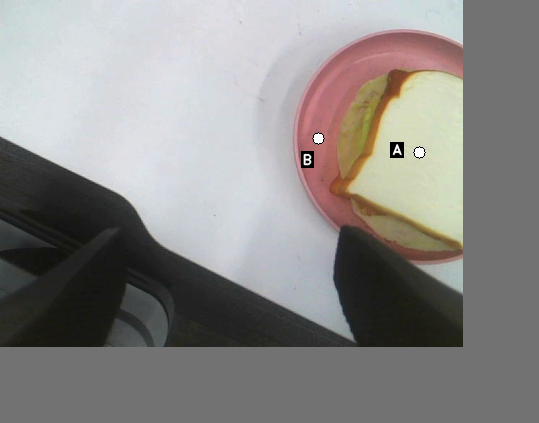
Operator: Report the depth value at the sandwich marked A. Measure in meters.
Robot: 0.290m
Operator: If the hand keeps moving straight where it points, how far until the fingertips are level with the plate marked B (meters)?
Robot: 0.219m
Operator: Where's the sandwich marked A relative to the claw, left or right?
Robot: Right
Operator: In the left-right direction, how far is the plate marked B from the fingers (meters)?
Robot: Right: 0.086m
